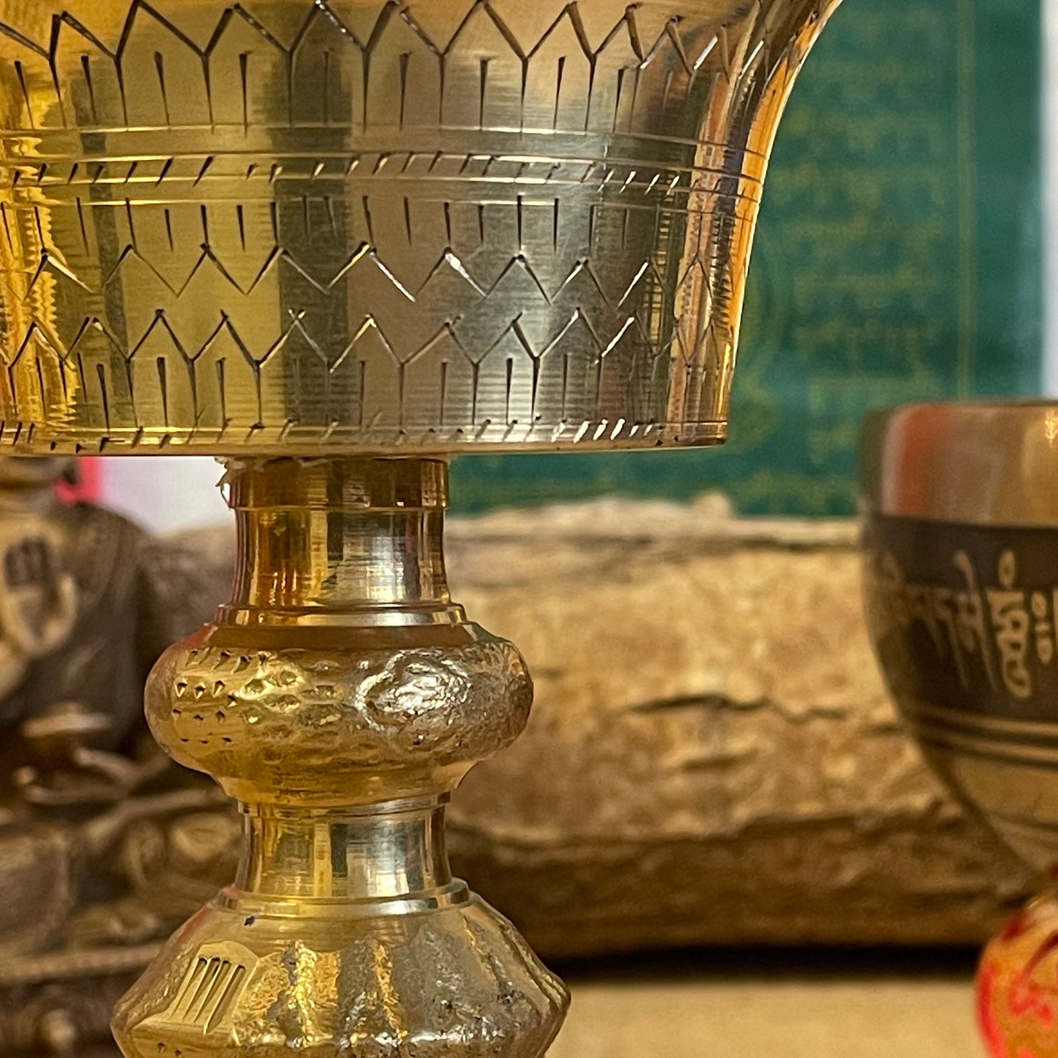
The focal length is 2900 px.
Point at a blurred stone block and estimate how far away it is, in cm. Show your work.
Pixel: (703, 741)
Endpoints: (448, 541), (974, 941)
Span in the image = sqrt((974 - 448)^2 + (941 - 541)^2) = 661 px
Real span: about 17.0 cm
Distance from the camera = focal length * real span / span in the image = 2900 * 17.0 / 661 = 74.6 cm
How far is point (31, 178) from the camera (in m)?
0.47
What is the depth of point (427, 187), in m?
0.46
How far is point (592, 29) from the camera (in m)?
0.46
